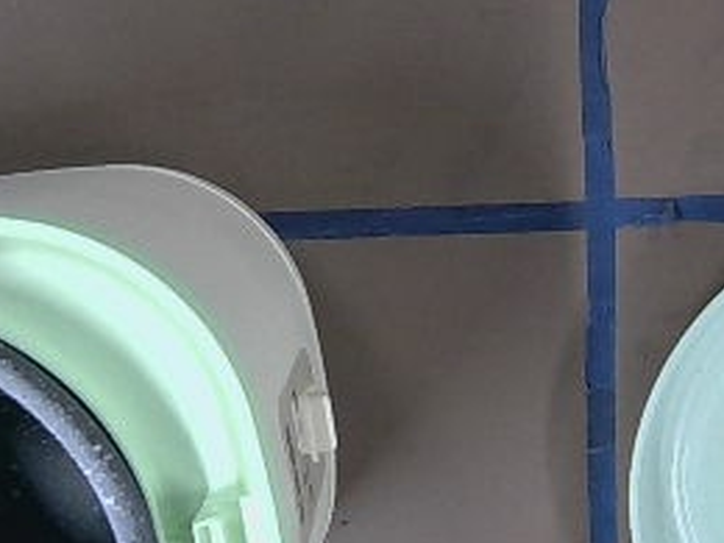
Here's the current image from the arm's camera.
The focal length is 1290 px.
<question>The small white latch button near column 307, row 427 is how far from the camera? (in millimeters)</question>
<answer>Its depth is about 357 mm.</answer>
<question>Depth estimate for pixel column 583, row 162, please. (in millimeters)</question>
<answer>Roughly 435 mm from the viewpoint.</answer>
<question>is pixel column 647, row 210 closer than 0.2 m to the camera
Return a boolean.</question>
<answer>false</answer>
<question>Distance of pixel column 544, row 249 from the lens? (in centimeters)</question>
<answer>The camera is 44.2 cm from pixel column 544, row 249.</answer>
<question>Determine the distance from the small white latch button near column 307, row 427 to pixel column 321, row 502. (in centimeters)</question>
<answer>My estimate is 3.0 cm.</answer>
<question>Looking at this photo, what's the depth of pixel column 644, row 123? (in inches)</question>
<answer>Estimated at 16.9 in.</answer>
